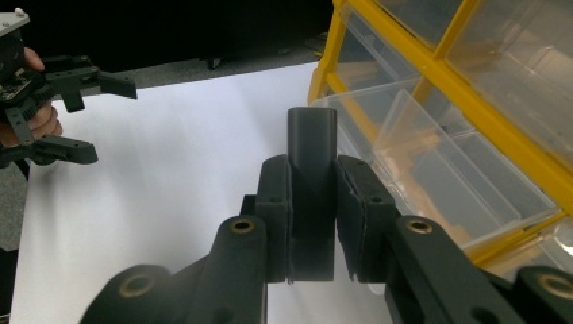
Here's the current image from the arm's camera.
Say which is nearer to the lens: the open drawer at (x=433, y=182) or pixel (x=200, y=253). open drawer at (x=433, y=182)
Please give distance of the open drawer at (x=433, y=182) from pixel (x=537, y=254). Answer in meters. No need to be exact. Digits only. 0.08
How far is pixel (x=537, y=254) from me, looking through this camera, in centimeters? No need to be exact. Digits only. 18
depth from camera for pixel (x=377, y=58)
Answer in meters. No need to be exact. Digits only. 0.25
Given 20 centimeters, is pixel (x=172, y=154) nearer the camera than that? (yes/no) no
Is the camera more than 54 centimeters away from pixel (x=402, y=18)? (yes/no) no
